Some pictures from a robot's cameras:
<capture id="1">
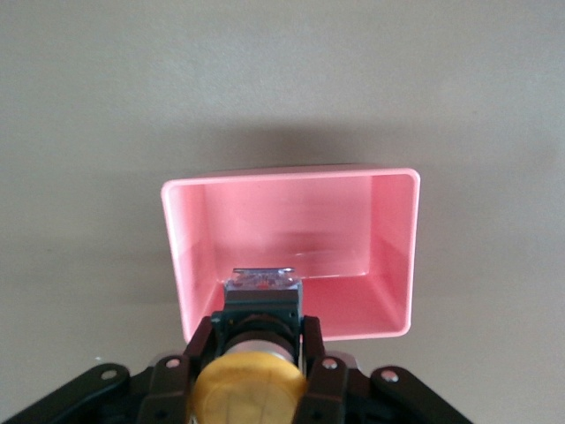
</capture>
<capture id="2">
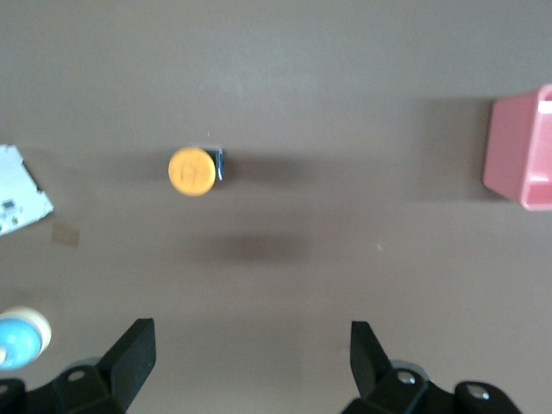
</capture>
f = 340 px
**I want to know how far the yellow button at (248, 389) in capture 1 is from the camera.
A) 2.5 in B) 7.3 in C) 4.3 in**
C)

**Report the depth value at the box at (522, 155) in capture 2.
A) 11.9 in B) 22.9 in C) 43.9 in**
A)

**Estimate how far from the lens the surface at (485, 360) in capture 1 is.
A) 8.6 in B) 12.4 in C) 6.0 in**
B)

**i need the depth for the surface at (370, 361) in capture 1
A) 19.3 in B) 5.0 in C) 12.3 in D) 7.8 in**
C)

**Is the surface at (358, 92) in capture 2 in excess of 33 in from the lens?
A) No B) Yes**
A)

